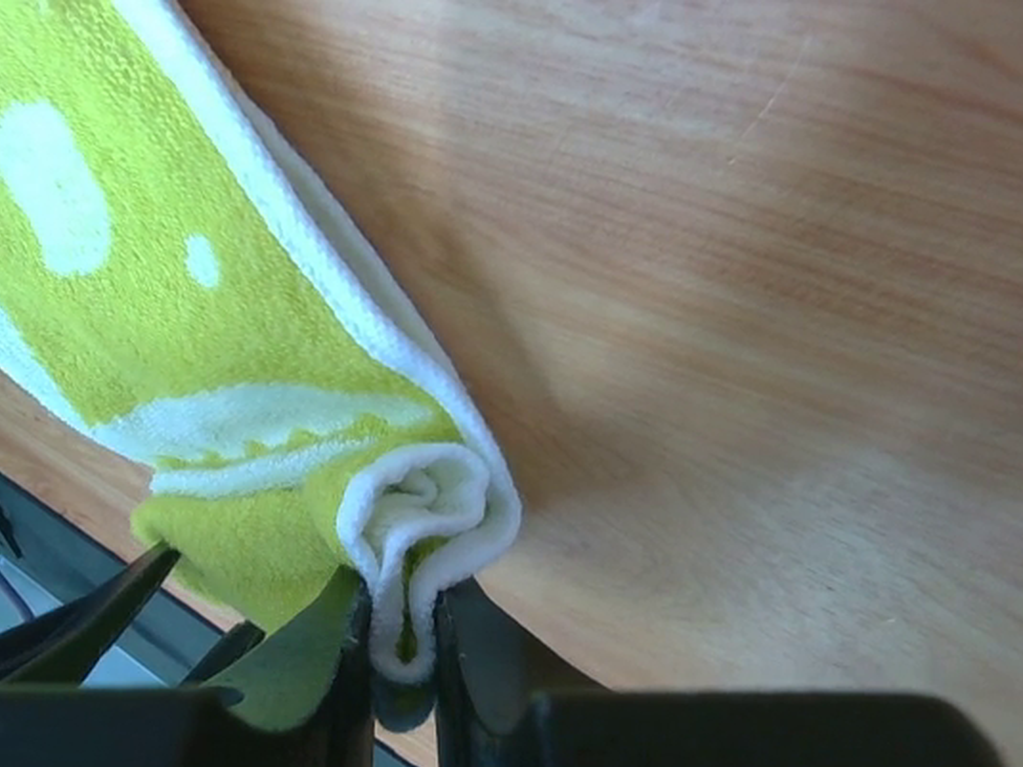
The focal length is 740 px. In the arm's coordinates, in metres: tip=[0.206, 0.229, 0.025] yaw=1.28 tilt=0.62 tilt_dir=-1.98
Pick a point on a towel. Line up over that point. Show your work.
Towel: at (62, 163)
Spot straight below the gripper: (444, 515)
Error right in the image ≈ -0.075 m
Error up in the image ≈ 0.063 m
Image right, in the arm's axes = (cos(yaw), sin(yaw)) = (cos(1.28), sin(1.28)) = (0.287, 0.958)
Image up, in the arm's axes = (-sin(yaw), cos(yaw)) = (-0.958, 0.287)
Move = error right × image right + error up × image up = -0.075 × (0.287, 0.958) + 0.063 × (-0.958, 0.287) = (-0.082, -0.054) m
Goal = tip + move = (0.206, 0.229) + (-0.082, -0.054) = (0.124, 0.175) m
Length of the move = √((-0.082)² + (-0.054)²) = 0.098 m
Lined up before moving (within 0.02 m)? 0.098 ≥ 0.02, so no
